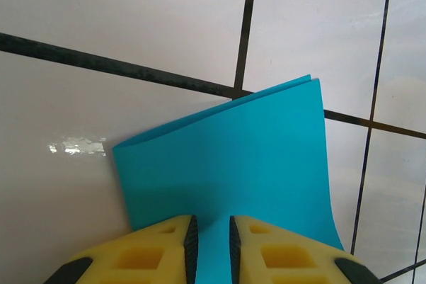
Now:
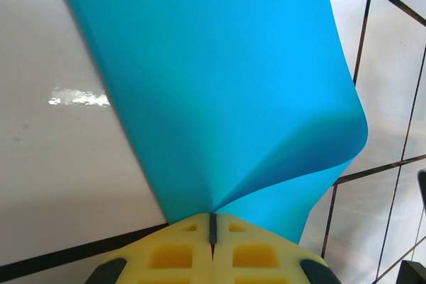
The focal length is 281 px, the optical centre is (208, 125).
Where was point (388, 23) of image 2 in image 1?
[388, 149]
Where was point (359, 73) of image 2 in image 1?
[363, 197]
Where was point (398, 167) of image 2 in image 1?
[412, 271]
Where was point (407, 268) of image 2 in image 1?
out of view
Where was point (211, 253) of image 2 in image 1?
on the gripper
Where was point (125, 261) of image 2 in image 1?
on the gripper
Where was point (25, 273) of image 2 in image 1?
out of view
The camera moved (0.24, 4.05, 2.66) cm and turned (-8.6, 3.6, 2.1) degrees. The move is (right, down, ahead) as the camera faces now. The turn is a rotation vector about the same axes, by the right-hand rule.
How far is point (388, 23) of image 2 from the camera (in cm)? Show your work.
In image 1: (388, 149)
Lens distortion: small
Corrected for the turn = (388, 149) rotated by (8.6, -3.6, -2.1) degrees = (364, 101)
Parallax in y = 101 - 23 = 78 px
Pixels from centre = 101 - 125 = -24 px
Depth = (focal length × move down - pixels from centre × move ahead) / parallax = (281 × 4.05 - (-24) × 2.66) / 78 = (1138.05 - (-63.84)) / 78 = 1201.89 / 78 = 15.4 cm
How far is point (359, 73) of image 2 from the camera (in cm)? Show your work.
In image 1: (363, 197)
Lens distortion: small
Corrected for the turn = (363, 197) rotated by (8.6, -3.6, -2.1) degrees = (339, 147)
Parallax in y = 147 - 73 = 74 px
Pixels from centre = 147 - 125 = 22 px
Depth = (focal length × move down - pixels from centre × move ahead) / parallax = (281 × 4.05 - 22 × 2.66) / 74 = (1138.05 - 58.52) / 74 = 1079.53 / 74 = 14.6 cm
